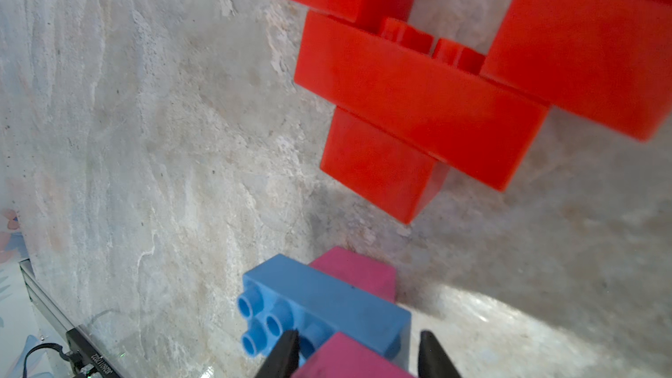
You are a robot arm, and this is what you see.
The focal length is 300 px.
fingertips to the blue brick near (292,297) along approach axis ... 1.2 cm.
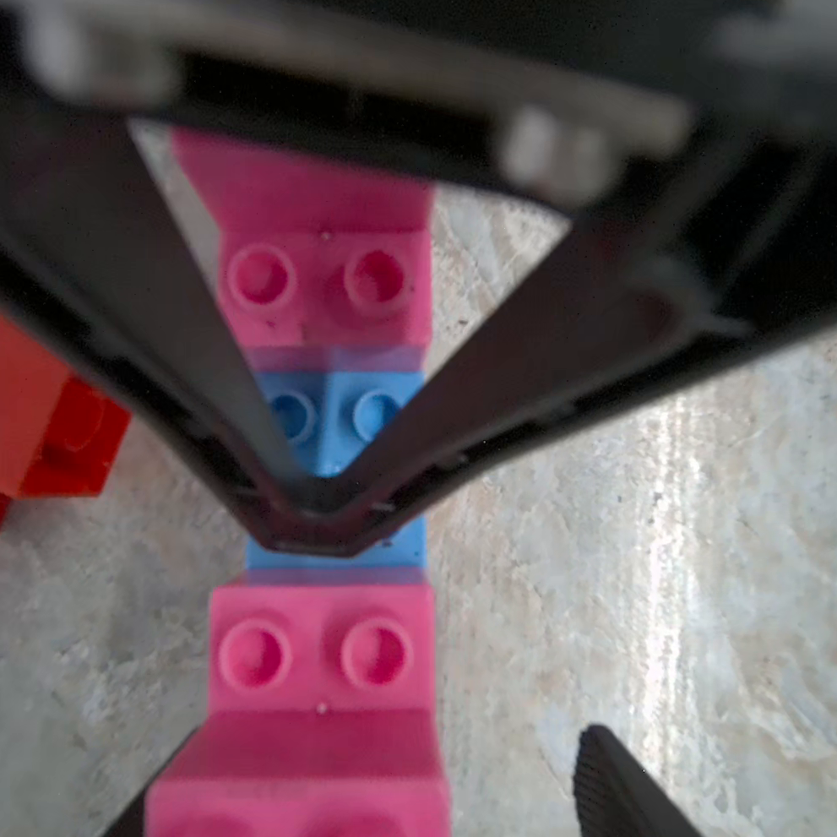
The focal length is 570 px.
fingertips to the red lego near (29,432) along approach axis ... 3.1 cm.
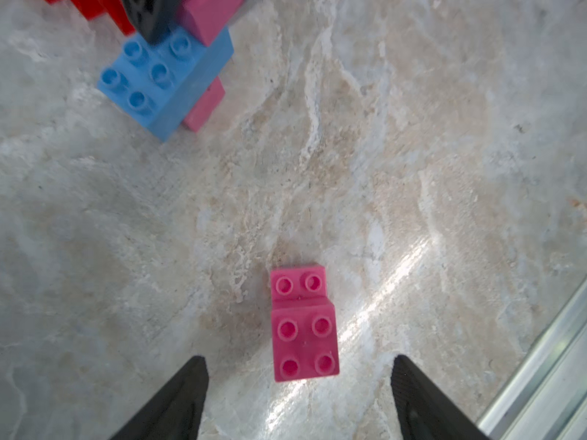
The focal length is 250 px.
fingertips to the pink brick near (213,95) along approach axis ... 10.6 cm.
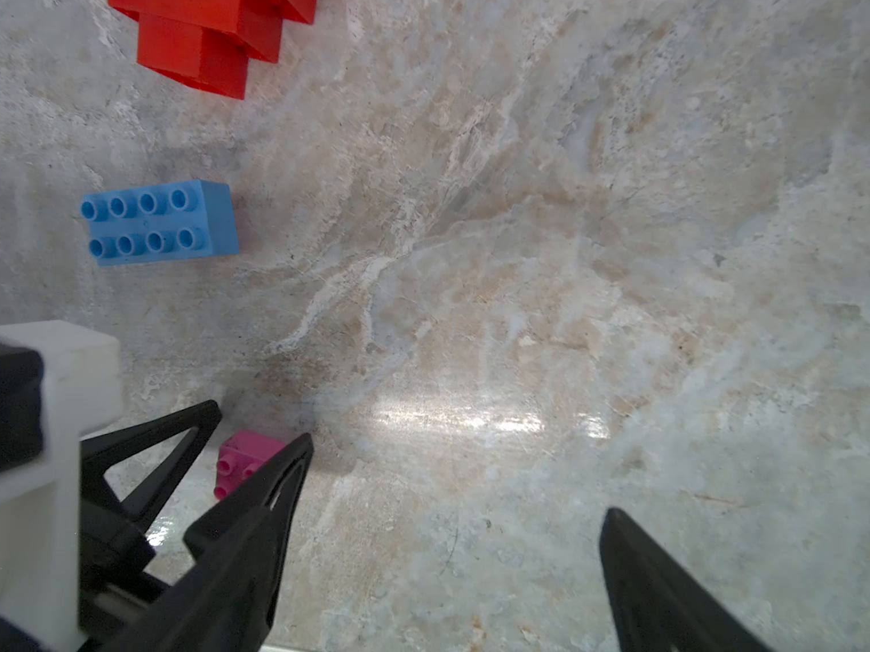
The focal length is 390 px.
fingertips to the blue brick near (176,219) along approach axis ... 11.1 cm.
